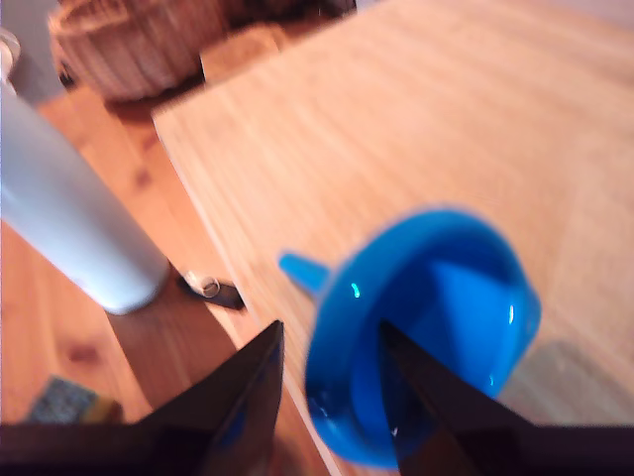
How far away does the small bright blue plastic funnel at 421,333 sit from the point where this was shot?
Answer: approx. 138 millimeters
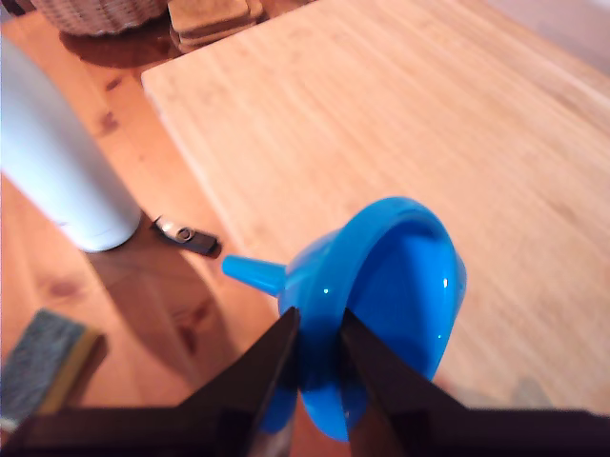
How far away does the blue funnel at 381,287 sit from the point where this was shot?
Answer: approx. 174 millimeters
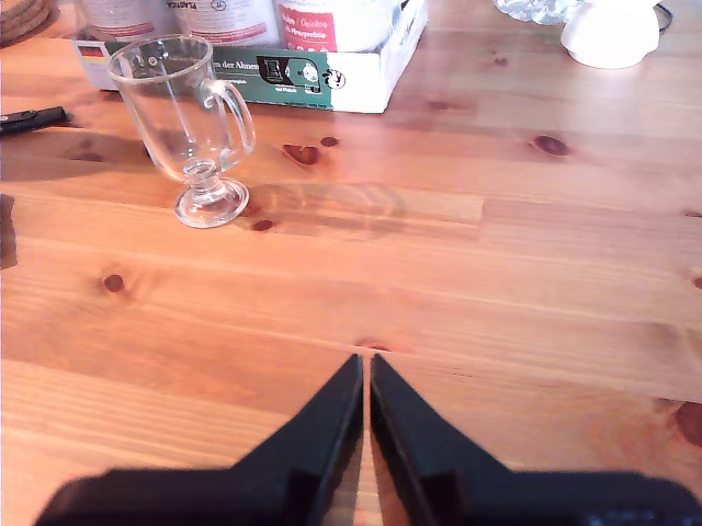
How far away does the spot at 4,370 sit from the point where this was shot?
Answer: approx. 291 millimeters
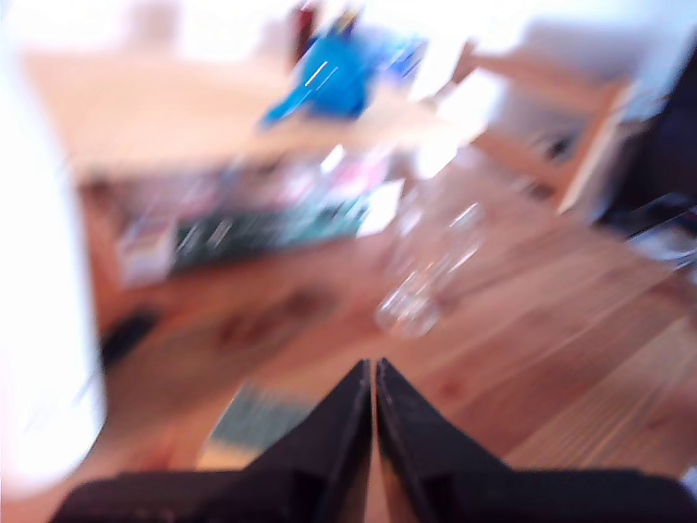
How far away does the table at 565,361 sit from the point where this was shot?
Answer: approx. 488 millimeters
